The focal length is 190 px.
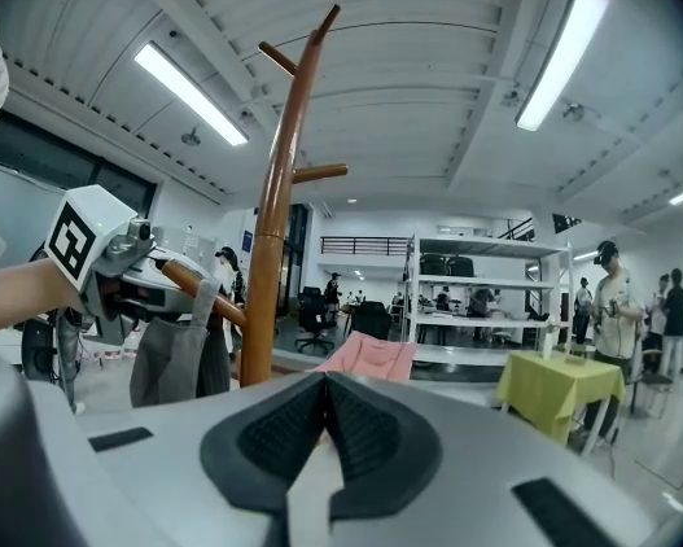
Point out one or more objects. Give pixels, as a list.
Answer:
- gray bag [175, 357]

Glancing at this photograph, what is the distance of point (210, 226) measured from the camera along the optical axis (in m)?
3.056

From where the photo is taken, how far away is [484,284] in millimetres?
1791

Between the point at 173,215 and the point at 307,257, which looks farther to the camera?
the point at 307,257

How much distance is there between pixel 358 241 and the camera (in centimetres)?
542.9

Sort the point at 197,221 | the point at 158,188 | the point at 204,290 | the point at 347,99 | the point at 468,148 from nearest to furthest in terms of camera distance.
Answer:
the point at 204,290, the point at 347,99, the point at 468,148, the point at 158,188, the point at 197,221

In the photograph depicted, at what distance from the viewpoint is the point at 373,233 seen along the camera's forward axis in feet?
17.321

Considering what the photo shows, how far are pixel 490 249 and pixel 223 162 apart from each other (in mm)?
3575

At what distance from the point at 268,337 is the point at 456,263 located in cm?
212.6

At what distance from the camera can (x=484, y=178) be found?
2172mm

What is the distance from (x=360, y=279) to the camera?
5.818m

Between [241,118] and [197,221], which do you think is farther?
[197,221]

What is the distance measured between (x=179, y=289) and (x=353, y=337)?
168.3 centimetres

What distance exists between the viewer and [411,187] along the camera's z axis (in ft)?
8.126

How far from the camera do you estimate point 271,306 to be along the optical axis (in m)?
0.186

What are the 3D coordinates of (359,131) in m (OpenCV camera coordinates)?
(0.205, -1.461, 1.762)

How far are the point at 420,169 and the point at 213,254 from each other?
3212 mm

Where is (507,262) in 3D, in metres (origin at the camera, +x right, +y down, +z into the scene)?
(3.424, -0.233, 3.397)
